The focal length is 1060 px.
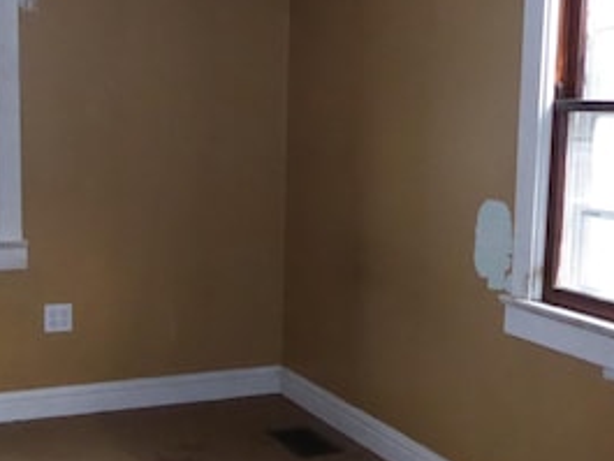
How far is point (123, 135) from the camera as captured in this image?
4641 millimetres

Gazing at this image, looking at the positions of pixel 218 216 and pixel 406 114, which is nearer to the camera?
pixel 406 114

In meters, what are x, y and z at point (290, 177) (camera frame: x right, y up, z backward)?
(-0.08, 0.25, -4.93)

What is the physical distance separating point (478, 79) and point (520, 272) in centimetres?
66

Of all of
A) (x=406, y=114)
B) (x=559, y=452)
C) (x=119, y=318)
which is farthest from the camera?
(x=119, y=318)

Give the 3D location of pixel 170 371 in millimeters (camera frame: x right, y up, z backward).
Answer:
(-635, -656, -4872)

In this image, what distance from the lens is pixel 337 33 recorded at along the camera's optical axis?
4469 millimetres

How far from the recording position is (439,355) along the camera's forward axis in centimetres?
383

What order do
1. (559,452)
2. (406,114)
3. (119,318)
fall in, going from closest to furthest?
(559,452) < (406,114) < (119,318)

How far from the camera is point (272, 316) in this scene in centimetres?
506

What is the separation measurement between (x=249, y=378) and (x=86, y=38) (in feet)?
5.73

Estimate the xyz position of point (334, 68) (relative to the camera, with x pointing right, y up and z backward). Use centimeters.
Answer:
(11, 68, -449)

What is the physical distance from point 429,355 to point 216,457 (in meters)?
0.97

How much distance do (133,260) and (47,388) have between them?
26.8 inches

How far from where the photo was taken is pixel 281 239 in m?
5.02

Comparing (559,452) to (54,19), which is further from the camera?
(54,19)

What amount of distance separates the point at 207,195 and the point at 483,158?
1661 millimetres

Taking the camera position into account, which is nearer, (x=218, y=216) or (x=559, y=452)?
(x=559, y=452)

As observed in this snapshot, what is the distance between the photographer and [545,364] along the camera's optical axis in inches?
130

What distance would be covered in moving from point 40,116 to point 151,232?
72 cm

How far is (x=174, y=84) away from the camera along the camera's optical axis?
15.5ft

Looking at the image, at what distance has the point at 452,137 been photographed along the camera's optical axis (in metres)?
3.72

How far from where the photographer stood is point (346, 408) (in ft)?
14.7
